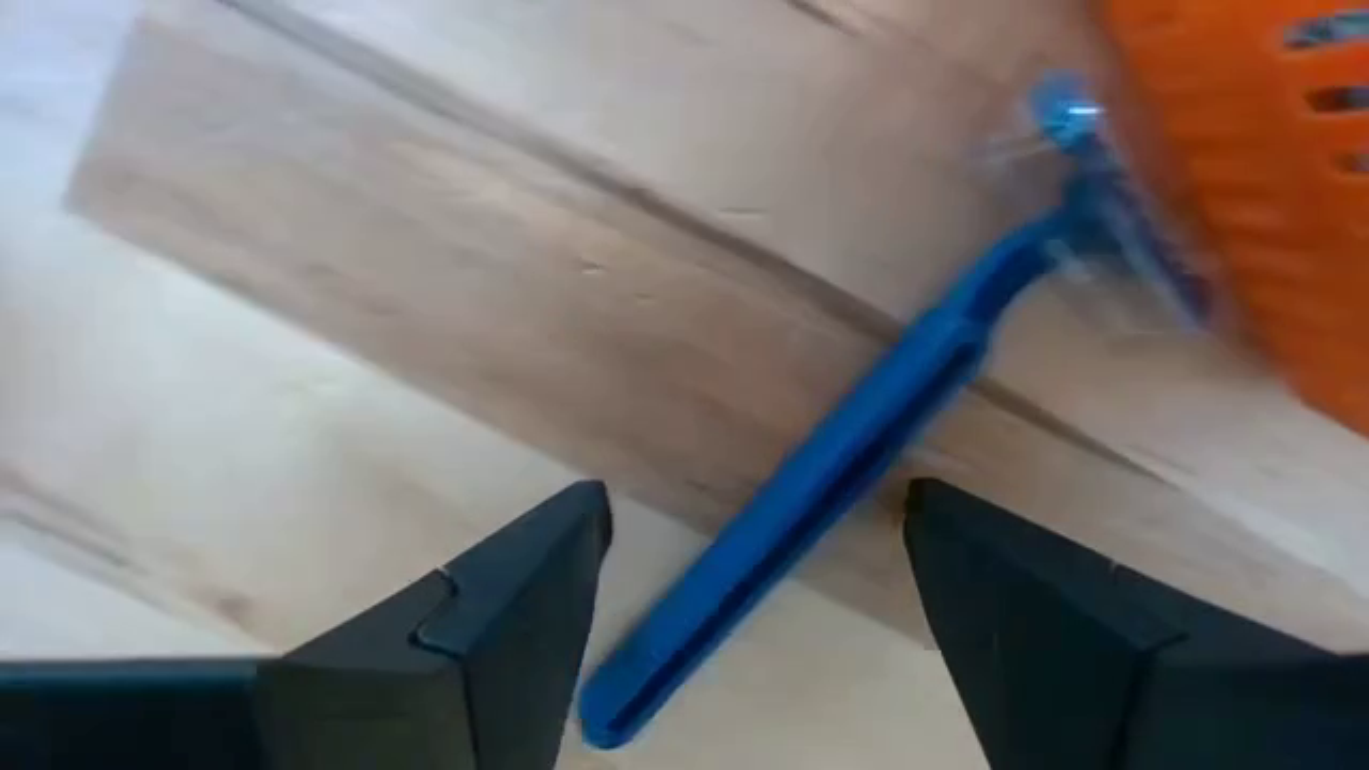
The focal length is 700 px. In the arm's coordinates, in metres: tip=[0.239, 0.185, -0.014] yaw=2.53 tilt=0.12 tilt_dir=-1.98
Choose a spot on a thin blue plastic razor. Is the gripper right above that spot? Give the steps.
Thin blue plastic razor: at (858, 463)
Going straight down, the gripper lands at: (766, 505)
Gap right in the image ≈ 0.013 m
Gap up in the image ≈ 0.010 m
Image right, in the arm's axes = (cos(yaw), sin(yaw)) = (cos(2.53), sin(2.53)) = (-0.819, 0.574)
Image up, in the arm's axes = (-sin(yaw), cos(yaw)) = (-0.574, -0.819)
Move = gap right · image right + gap up · image up = 0.013 · (-0.819, 0.574) + 0.010 · (-0.574, -0.819) = (-0.016, -0.001) m
Target = tip + move = (0.239, 0.185) + (-0.016, -0.001) = (0.223, 0.184) m
Length of the move = √((-0.016)² + (-0.001)²) = 0.016 m
Lined up (within 0.02 m)? 0.016 < 0.02, so yes
